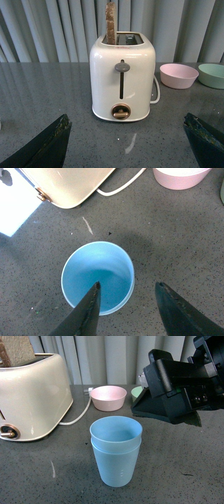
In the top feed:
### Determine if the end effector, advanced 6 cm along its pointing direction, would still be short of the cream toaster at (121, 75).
yep

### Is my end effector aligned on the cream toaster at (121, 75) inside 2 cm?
nope

